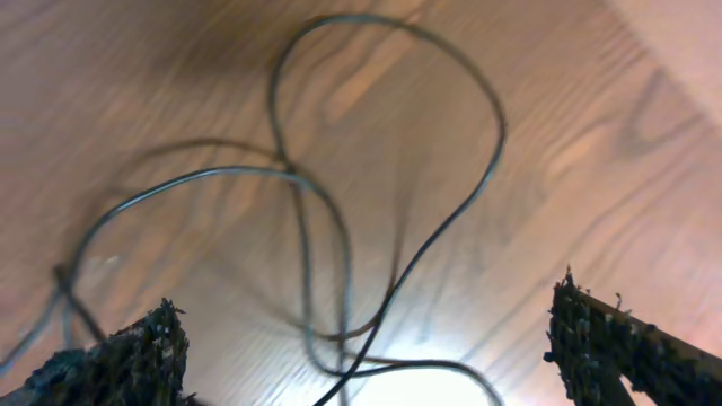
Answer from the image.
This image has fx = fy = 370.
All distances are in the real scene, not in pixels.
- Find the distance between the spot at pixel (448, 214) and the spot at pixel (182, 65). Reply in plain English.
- The distance from the spot at pixel (448, 214) to the spot at pixel (182, 65) is 244 mm.
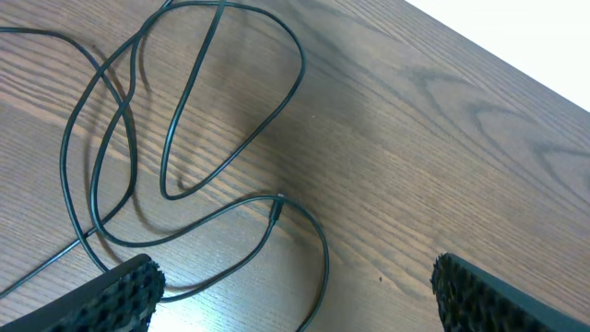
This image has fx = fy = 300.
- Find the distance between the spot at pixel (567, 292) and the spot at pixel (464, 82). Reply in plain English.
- The distance from the spot at pixel (567, 292) to the spot at pixel (464, 82) is 298 mm.
